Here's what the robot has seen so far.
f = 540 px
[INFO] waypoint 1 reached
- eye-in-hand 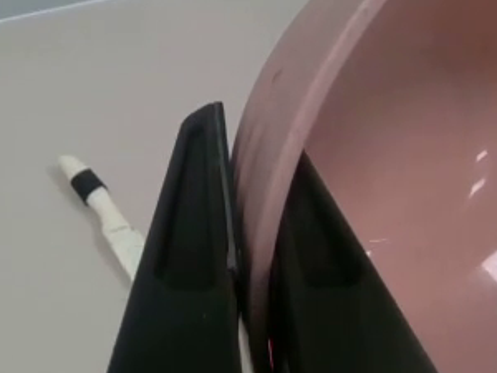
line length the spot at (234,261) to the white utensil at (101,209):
37.8 centimeters
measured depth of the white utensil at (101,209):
44.1 centimeters
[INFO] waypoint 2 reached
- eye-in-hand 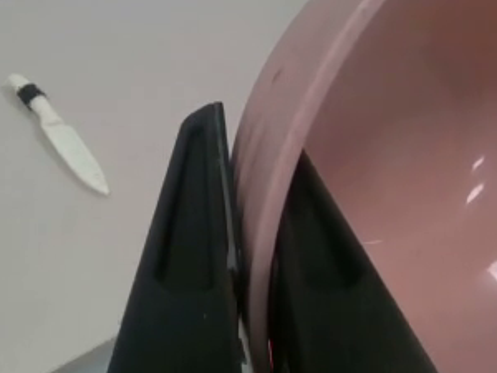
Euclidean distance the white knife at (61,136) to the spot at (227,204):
45.7 centimeters
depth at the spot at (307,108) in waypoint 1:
7.8 centimeters
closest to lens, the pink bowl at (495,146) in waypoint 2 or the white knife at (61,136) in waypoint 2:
the pink bowl
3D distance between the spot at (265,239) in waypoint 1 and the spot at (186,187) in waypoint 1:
1.9 centimeters
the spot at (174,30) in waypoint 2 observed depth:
71.8 centimeters
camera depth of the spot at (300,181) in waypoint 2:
9.4 centimeters
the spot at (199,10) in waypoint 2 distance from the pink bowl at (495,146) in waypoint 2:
67.8 centimeters
